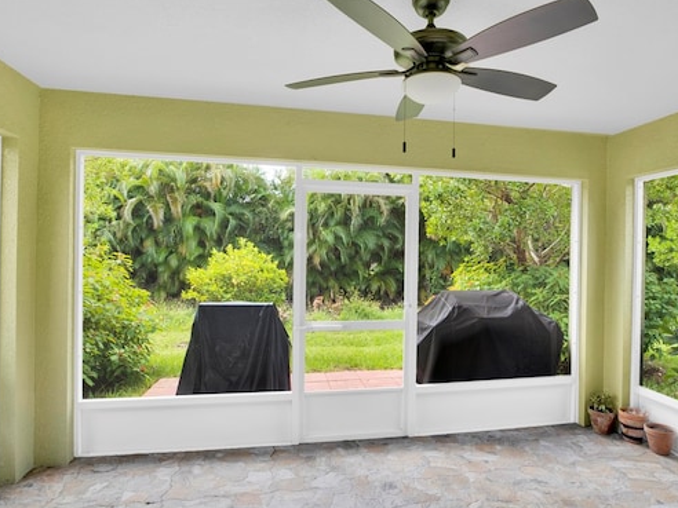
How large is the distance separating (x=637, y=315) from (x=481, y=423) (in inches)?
61.1

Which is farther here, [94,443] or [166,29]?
[94,443]

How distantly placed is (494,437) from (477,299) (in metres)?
1.10

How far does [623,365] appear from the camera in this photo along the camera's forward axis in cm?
359

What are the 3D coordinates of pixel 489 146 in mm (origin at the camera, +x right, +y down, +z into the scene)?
(1224, -869, 3578)

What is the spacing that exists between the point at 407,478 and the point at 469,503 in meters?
0.43

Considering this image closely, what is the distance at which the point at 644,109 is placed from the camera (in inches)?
121

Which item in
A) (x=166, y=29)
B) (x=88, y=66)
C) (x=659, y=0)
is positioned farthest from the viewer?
(x=88, y=66)

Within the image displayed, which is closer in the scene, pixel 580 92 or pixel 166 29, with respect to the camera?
pixel 166 29

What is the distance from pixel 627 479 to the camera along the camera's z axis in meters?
2.82

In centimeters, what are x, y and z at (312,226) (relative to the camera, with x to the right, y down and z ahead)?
(-20, -21, 346)

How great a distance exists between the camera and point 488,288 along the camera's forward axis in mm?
3721

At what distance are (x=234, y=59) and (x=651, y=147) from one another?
10.1ft

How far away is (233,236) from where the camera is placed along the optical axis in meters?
3.40

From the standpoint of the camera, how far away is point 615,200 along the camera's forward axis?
3.66 m

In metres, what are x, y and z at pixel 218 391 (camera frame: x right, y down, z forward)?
(-0.89, 1.02, 3.37)

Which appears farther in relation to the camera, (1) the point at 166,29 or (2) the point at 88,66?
(2) the point at 88,66

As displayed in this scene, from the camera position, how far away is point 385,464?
10.1ft

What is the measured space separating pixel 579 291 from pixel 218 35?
341 cm

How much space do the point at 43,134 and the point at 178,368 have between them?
1827mm

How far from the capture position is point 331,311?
351 centimetres

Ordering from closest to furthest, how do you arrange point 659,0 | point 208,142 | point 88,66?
point 659,0, point 88,66, point 208,142

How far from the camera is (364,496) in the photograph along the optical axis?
2660 millimetres
